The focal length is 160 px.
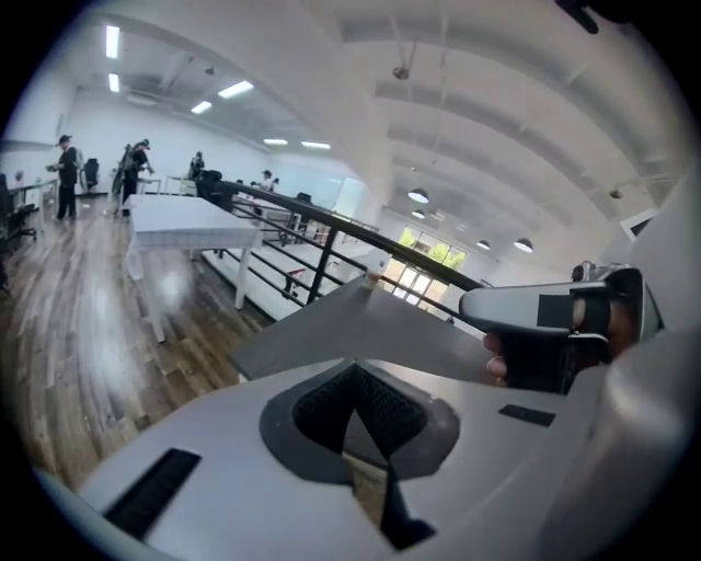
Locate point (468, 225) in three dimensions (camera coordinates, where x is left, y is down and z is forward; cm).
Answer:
(-436.4, -204.1, 541.5)

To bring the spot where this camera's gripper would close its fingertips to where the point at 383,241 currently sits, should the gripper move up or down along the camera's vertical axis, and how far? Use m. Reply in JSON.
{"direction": "up", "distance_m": 0.281}

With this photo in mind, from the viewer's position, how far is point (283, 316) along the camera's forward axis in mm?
1374

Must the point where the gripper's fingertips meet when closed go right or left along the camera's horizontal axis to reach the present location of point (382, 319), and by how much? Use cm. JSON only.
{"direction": "right", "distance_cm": 10.7}

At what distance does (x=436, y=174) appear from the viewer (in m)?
4.387

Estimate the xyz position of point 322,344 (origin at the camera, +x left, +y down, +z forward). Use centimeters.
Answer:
(7.8, 16.7, 39.9)

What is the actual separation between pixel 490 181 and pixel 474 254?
3.245m

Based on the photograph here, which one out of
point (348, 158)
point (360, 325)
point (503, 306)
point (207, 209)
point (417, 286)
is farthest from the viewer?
point (417, 286)

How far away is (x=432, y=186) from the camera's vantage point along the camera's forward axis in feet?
16.947

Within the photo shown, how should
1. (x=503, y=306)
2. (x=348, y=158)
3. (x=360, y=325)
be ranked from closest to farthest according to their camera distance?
(x=503, y=306) → (x=360, y=325) → (x=348, y=158)

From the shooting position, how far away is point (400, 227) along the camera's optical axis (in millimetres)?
6524

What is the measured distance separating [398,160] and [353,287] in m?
5.635

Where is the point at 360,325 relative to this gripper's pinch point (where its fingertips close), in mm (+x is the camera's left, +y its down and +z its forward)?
(-17, 105, 430)

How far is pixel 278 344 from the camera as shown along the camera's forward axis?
1.125ft

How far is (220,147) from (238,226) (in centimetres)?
549.0

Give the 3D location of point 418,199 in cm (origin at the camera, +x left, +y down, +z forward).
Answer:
(-169.1, -204.0, 388.8)

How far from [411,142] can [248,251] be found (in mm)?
4872

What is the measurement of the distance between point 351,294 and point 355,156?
3790mm

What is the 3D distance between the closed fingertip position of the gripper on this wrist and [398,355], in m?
0.420

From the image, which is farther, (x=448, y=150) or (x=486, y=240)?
(x=486, y=240)

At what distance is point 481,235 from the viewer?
5353 mm

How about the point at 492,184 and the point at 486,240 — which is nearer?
the point at 492,184

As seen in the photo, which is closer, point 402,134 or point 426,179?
point 402,134

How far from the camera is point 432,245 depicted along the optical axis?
6.225 m

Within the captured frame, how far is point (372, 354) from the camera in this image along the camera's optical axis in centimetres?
43.6

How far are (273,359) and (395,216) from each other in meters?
7.063

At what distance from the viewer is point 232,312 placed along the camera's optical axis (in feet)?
4.062
